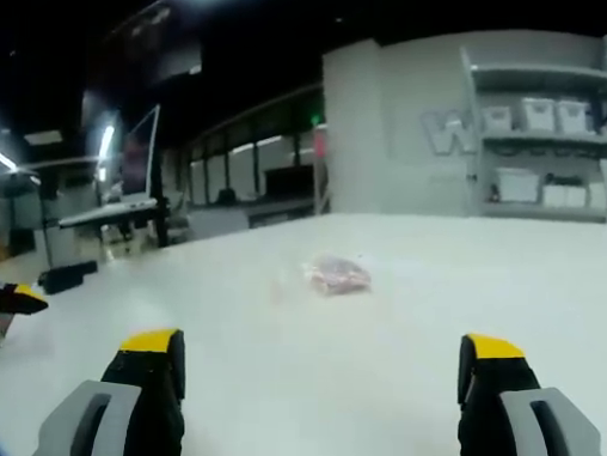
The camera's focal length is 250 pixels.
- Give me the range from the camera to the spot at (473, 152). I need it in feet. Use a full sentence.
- The distance between the lens and the spot at (473, 152) is 6.6 feet.
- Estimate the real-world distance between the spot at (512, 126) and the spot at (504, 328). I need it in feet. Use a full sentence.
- The vector from the spot at (512, 126) to the spot at (504, 328) has a length of 7.0 feet.
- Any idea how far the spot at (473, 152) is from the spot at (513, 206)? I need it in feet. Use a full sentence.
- The real-world distance between the spot at (473, 152) and the spot at (513, 206) is approximately 2.7 feet.
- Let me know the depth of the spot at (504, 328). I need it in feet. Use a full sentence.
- The distance from the camera to the spot at (504, 328) is 0.6 feet.
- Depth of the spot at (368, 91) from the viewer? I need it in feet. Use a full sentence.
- The distance between the lens and the spot at (368, 91) is 7.7 feet.
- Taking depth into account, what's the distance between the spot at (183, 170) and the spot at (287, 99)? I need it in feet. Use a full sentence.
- The distance from the spot at (183, 170) to the spot at (287, 99) is 9.0 feet.
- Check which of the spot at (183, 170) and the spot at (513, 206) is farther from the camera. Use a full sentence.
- For the spot at (183, 170) versus the spot at (513, 206), the deeper object is the spot at (183, 170).
